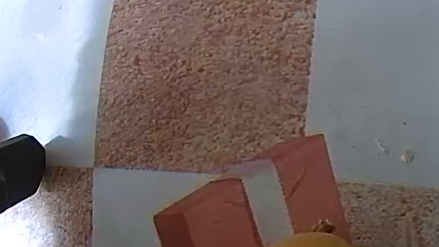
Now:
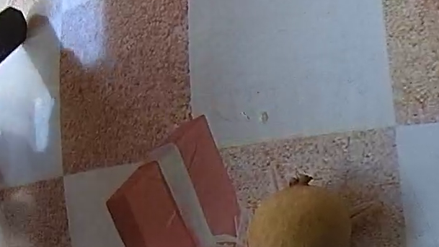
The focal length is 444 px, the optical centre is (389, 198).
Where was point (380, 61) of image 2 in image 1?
out of view
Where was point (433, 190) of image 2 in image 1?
out of view
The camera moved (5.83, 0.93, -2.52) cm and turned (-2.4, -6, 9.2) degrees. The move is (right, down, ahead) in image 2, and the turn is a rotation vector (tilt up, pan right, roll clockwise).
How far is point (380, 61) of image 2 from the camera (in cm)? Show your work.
Match in image 1: out of view, so can't triangulate
Depth by eye ≈ 14.1 cm
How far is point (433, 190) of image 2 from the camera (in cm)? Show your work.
Match in image 1: out of view, so can't triangulate
Depth by eye ≈ 14.4 cm
